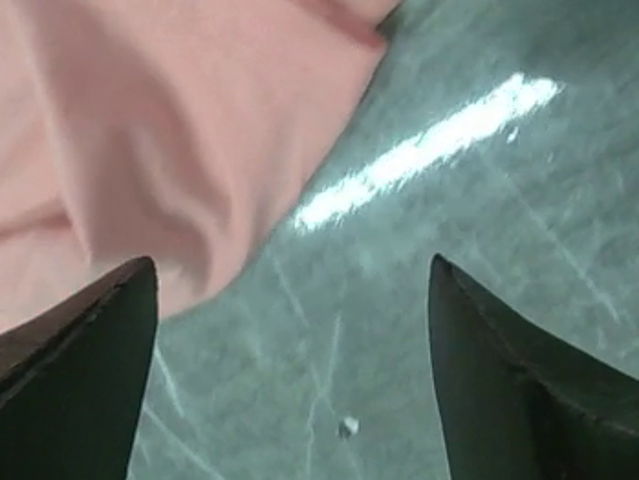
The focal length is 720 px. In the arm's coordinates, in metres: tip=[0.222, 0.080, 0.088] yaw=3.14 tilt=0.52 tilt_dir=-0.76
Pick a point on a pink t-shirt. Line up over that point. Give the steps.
Pink t-shirt: pixel (50, 4)
Going straight down, the gripper lands at: (402, 125)
Gap right in the image ~ -0.116 m
Gap up in the image ~ 0.026 m
Image right, in the arm's axes = (cos(yaw), sin(yaw)) = (cos(3.14), sin(3.14)) = (-1.000, 0.002)
Image up, in the arm's axes = (-sin(yaw), cos(yaw)) = (-0.002, -1.000)
Move = gap right * image right + gap up * image up = -0.116 * (-1.000, 0.002) + 0.026 * (-0.002, -1.000) = (0.116, -0.026) m
New position = tip + move = (0.222, 0.080) + (0.116, -0.026) = (0.338, 0.054) m
Distance to move = sqrt(0.116**2 + (-0.026)**2) = 0.119 m
Already lined up (within 0.02 m)? 0.119 >= 0.02, so no
